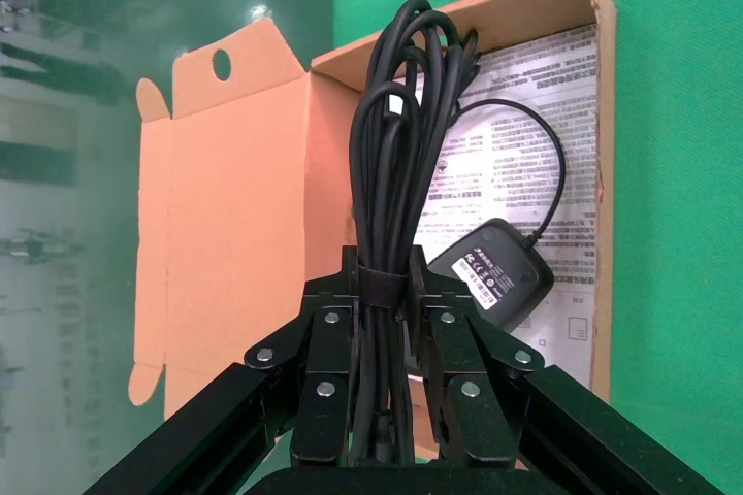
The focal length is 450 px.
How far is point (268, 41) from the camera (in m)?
0.315
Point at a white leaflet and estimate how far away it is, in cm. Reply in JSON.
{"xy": [529, 143], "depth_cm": 23.6}
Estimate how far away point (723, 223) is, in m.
0.186
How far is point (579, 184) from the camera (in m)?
0.222
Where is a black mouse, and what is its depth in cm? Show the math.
Pixel: (494, 272)
Opposite edges: (462, 237), (537, 305)
Apparent span = sqrt((537 - 462)^2 + (305 - 237)^2) = 101 px
Real span: about 5.2 cm
Distance from the camera = focal length * real span / apparent span = 450 * 5.2 / 101 = 23.2 cm
